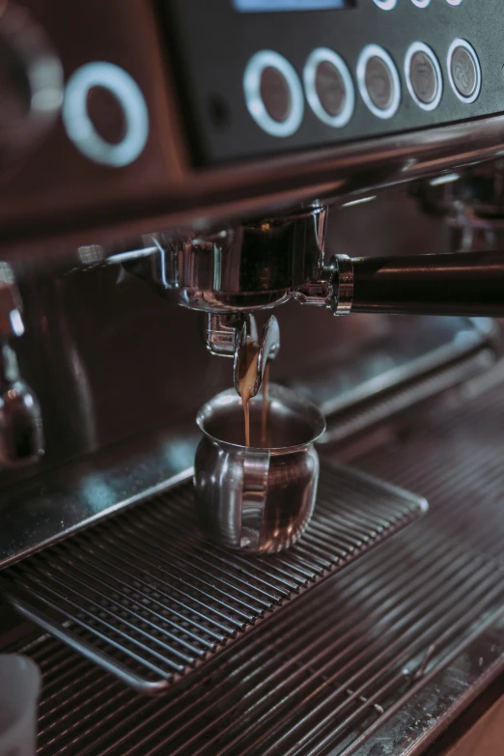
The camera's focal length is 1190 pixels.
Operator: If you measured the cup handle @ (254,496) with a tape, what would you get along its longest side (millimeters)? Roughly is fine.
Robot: About 46 millimeters
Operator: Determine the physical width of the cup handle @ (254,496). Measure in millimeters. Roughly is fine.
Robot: About 11 millimeters
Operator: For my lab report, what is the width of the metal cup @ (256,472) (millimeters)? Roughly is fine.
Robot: About 56 millimeters
